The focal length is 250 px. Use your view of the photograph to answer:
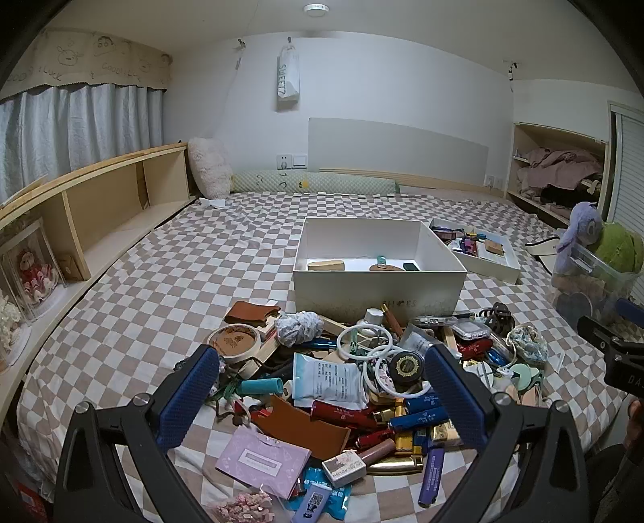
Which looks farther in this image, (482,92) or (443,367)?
(482,92)

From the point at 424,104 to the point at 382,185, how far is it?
1.887 ft

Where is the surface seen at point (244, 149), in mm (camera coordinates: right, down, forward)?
(-413, -687, 1210)

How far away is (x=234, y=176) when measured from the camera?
4.061ft

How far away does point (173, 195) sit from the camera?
1077mm

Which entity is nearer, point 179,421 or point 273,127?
point 179,421

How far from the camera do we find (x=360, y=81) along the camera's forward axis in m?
1.025

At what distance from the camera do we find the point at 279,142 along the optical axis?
1.195 meters

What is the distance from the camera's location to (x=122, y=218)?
897 mm

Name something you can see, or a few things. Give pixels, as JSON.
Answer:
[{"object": "white packet", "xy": [328, 380]}, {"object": "wooden shelf", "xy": [101, 209]}, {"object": "pink card", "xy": [264, 459]}, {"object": "white container", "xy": [378, 282]}, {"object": "wooden block", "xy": [326, 264]}]

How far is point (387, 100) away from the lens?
1066 millimetres

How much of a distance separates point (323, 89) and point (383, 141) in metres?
0.436

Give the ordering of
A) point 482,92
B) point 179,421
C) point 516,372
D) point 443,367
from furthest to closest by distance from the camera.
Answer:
point 482,92 → point 516,372 → point 443,367 → point 179,421

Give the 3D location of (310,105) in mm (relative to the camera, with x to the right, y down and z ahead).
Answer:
(-44, -891, 1097)

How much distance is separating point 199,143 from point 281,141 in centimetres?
44.7

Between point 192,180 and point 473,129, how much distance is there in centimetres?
161.3

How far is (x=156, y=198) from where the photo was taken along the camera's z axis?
105.7 centimetres

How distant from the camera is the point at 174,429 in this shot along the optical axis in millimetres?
61
